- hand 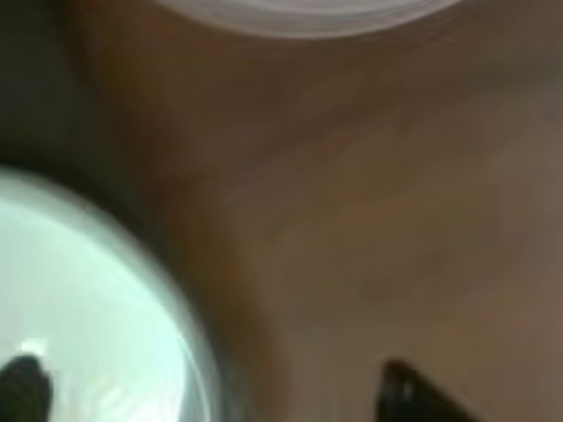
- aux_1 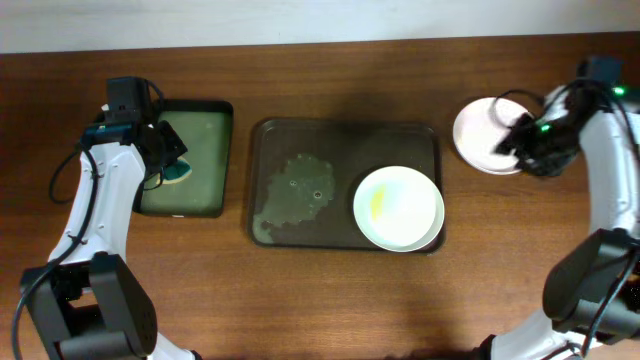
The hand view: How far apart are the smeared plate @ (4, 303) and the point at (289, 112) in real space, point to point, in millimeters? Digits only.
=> 166
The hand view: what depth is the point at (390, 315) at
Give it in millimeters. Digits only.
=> 257
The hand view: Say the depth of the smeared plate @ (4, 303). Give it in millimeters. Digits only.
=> 294
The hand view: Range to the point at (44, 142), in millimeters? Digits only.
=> 255
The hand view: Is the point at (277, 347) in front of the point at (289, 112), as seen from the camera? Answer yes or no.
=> No.
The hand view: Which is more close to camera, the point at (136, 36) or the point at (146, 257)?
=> point at (136, 36)
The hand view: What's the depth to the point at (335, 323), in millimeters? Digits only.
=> 264
